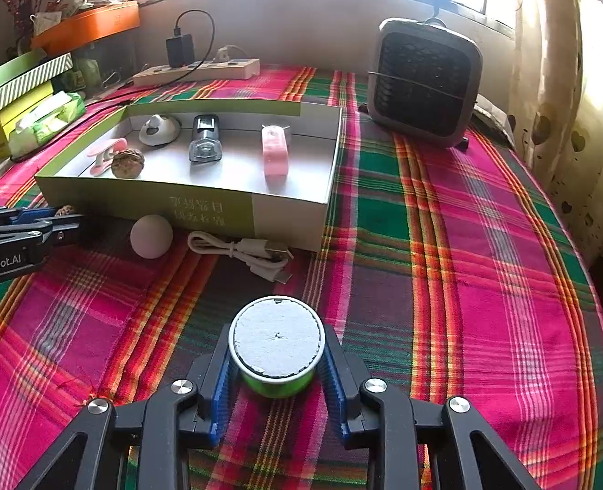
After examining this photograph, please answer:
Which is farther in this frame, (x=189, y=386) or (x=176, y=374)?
(x=176, y=374)

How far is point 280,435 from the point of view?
9.7cm

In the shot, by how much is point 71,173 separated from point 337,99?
0.340 m

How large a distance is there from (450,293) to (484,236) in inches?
2.90

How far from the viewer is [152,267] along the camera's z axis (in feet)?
0.491

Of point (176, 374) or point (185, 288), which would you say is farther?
point (185, 288)

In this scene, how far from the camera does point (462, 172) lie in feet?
0.821

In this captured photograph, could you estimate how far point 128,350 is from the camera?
0.114 metres

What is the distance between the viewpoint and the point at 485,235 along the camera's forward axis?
0.618 feet

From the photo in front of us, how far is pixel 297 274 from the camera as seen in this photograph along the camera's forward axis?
153 millimetres

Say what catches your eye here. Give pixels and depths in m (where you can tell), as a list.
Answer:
- power strip (201, 73): 0.418 m
- white knob (151, 236): 0.143 m
- grey heater (423, 80): 0.233 m
- coiled white cable (248, 252)

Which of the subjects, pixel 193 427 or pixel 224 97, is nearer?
pixel 193 427

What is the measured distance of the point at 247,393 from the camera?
108 mm

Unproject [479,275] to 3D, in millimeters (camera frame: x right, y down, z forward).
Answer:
(119, 18, 161)

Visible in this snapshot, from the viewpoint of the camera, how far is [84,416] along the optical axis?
1.95 inches

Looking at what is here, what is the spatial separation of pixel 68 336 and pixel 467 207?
0.981 feet

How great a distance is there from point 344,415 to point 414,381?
0.064 metres

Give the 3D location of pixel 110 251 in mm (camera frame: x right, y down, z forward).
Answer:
(-124, 3, 155)
